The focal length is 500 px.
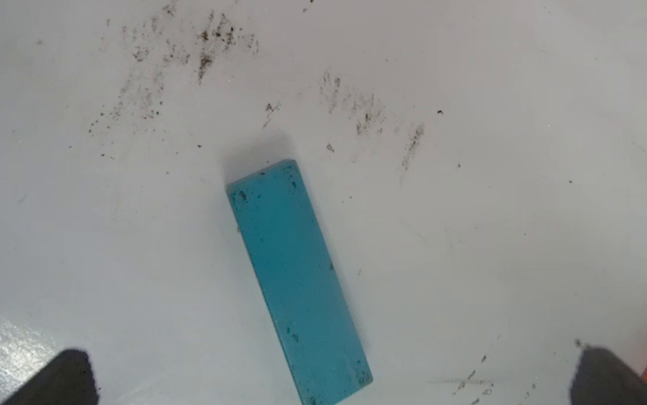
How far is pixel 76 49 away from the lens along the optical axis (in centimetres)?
19.3

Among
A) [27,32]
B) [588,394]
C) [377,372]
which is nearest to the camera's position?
[588,394]

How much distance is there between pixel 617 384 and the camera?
8.9 cm

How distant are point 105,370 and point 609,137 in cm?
24.8

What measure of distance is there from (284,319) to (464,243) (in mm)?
89

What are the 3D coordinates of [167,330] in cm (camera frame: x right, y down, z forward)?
(-6.1, 4.4, 21.3)

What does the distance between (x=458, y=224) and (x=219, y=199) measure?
10.8 cm

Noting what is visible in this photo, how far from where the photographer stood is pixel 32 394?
89 mm

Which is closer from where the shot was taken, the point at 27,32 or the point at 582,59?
the point at 27,32

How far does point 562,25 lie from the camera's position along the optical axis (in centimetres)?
24.0

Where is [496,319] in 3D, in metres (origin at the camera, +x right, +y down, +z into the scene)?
(0.080, 0.048, 0.245)

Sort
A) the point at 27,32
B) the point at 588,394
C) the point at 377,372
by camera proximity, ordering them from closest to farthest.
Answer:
the point at 588,394, the point at 27,32, the point at 377,372

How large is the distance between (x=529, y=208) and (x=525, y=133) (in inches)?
1.33

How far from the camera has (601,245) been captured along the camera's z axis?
0.255 m

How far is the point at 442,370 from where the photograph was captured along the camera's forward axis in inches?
9.51

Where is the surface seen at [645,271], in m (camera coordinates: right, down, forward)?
(0.164, 0.031, 0.263)

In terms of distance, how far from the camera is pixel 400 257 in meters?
0.232

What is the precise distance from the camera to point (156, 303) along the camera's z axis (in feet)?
0.691

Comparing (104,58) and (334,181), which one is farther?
(334,181)

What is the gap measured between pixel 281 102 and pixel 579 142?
0.150m

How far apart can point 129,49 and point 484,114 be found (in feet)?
0.525

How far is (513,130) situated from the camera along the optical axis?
239 mm
